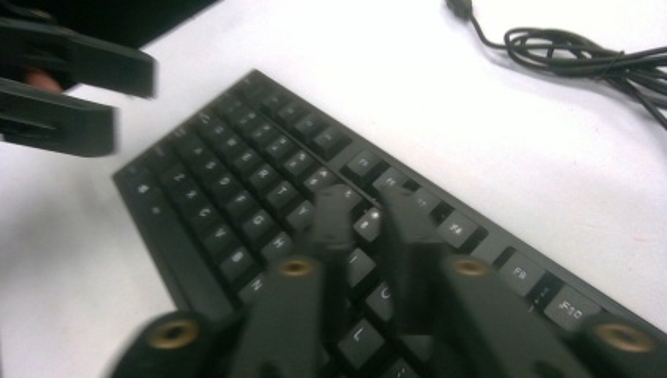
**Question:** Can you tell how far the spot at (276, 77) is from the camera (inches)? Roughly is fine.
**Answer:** 11 inches

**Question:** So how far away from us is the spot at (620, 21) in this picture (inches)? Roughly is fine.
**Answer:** 9 inches

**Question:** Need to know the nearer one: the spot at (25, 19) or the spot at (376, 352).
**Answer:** the spot at (376, 352)

